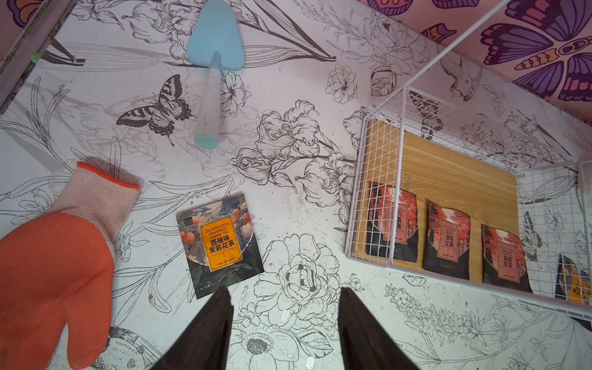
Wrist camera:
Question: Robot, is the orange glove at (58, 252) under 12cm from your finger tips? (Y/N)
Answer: N

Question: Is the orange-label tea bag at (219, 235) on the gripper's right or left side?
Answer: left

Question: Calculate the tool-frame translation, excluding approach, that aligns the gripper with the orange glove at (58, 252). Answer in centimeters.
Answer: left 22.1cm, then down 6.0cm

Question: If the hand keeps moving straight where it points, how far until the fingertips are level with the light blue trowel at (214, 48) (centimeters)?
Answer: ~25.8cm

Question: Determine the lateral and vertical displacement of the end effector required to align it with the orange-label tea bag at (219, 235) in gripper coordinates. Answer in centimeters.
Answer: left 7.8cm, then down 7.3cm

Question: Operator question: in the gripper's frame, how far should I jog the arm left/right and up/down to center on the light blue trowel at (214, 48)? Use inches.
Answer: left 3.7in, then up 4.4in

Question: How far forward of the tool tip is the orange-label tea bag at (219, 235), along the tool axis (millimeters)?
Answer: ~126mm

